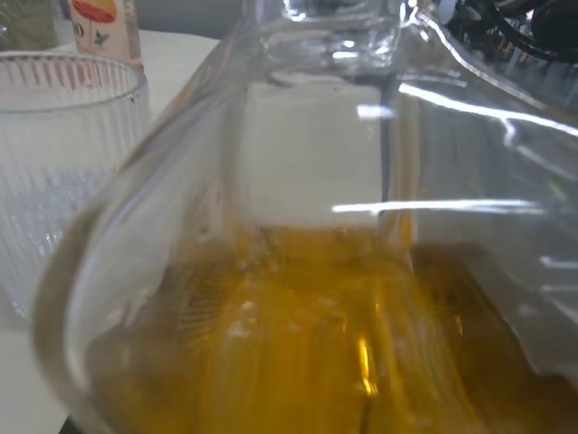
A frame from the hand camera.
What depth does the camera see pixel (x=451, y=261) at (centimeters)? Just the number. 11.0
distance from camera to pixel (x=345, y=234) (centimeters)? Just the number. 11.2
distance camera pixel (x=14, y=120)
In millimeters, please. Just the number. 94
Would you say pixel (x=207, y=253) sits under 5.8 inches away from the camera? yes
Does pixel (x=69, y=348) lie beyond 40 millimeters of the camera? yes
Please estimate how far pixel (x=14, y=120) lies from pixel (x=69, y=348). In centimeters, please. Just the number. 6.1
